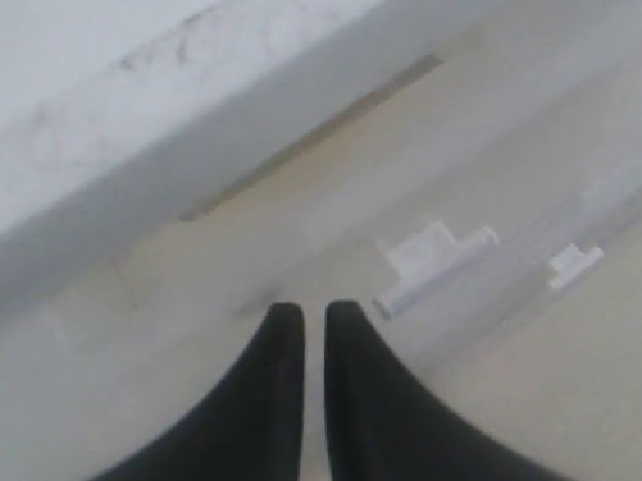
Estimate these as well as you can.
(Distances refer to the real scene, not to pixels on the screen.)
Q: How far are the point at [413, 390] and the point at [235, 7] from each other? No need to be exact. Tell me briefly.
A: roughly 68 mm
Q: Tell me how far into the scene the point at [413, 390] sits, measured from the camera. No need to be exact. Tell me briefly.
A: 88 mm from the camera.
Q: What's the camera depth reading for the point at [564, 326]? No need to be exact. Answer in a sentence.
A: I'd estimate 309 mm.
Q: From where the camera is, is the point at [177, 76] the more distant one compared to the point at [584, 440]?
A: no
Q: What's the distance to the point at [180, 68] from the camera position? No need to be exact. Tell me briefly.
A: Around 100 mm.
